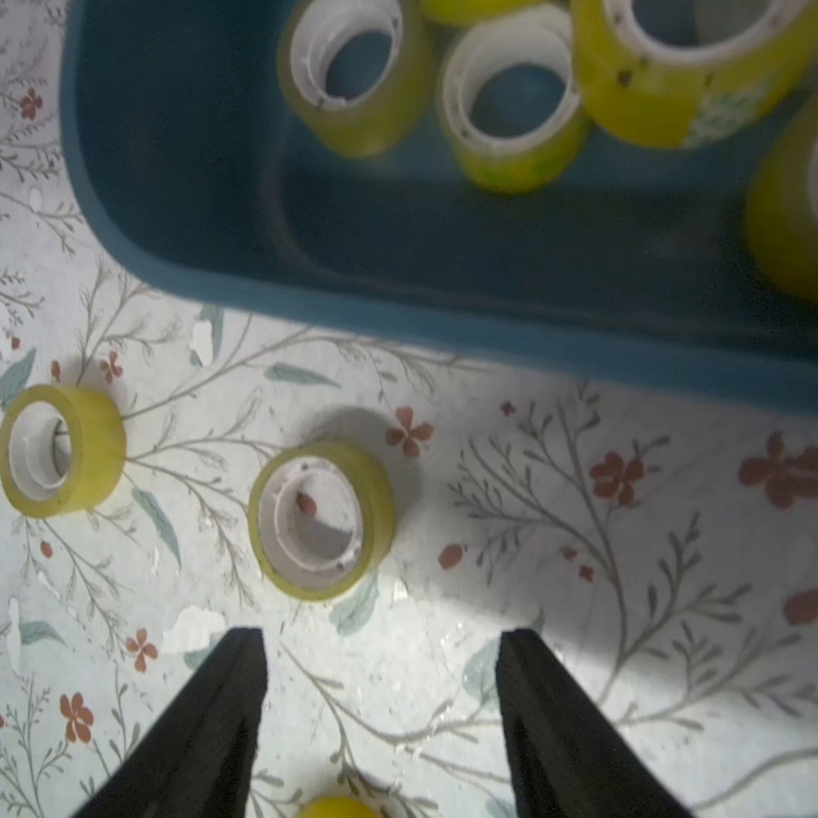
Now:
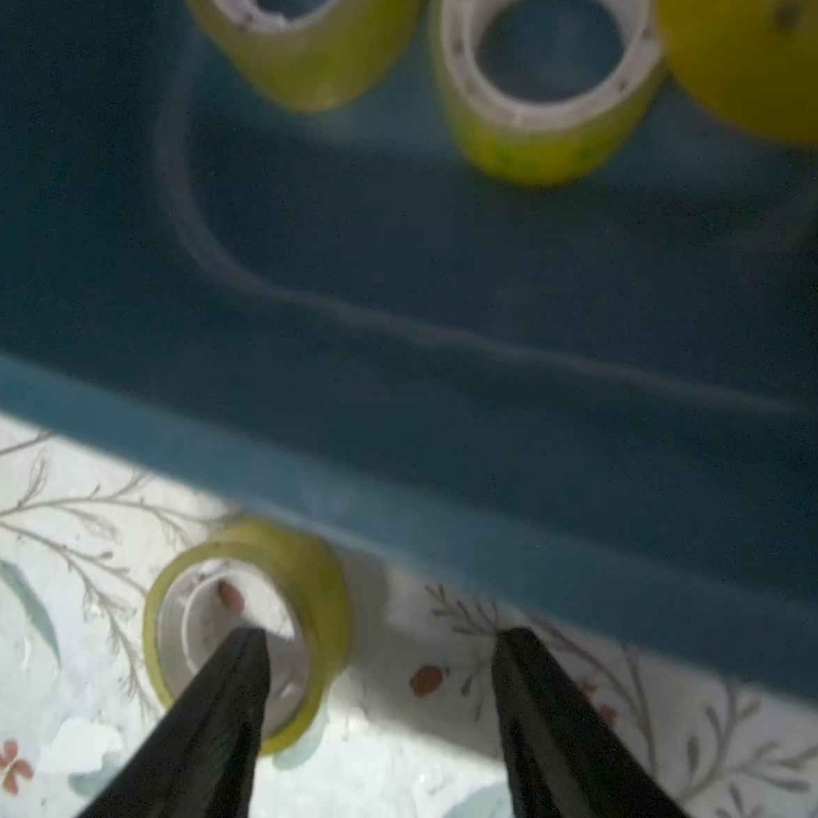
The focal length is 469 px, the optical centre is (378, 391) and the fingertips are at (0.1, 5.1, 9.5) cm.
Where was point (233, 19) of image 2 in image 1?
[311, 103]
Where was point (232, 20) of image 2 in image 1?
[311, 103]
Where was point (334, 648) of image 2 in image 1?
[381, 525]
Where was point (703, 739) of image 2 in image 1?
[659, 586]
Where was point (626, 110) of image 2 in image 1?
[562, 137]
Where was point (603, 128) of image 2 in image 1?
[547, 149]
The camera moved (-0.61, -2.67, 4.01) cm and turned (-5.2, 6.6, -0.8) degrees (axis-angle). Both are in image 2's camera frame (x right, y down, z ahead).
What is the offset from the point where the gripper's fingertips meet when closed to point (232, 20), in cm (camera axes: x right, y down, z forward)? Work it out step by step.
Same point in image 1: (311, 103)
Lens distortion: small, but non-square pixels can throw off triangulation
Depth ≈ 8.8 cm
Right of the camera ≈ -2.7 cm
Down from the camera ≈ -6.5 cm
From the fingertips = (right, down, depth) − fingertips = (-2.7, -6.5, 8.8) − (0.1, 5.1, 9.5) = (-2.8, -11.6, -0.7) cm
Between the fingers? no
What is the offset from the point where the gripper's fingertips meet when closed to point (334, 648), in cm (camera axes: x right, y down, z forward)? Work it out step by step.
Same point in image 1: (381, 525)
Lens distortion: small
Corrected for the turn = (381, 525) rotated by (5.2, -6.6, 0.8) degrees = (326, 480)
Parallax in y = 480 − 648 = -168 px
Pixels from centre = 480 − 391 = 89 px
Depth = (focal length × move down − pixels from centre × move ahead) ÷ parallax = (469 × (-2.67) − 89 × 4.01) ÷ (-168) = (-1252.23 − 356.89) ÷ (-168) = -1609.12 ÷ (-168) = 9.6 cm
Right of the camera ≈ -0.9 cm
Down from the camera ≈ 4.9 cm
From the fingertips = (right, down, depth) − fingertips = (-0.9, 4.9, 9.6) − (0.1, 5.1, 9.5) = (-1.0, -0.2, 0.1) cm
Between the fingers? yes
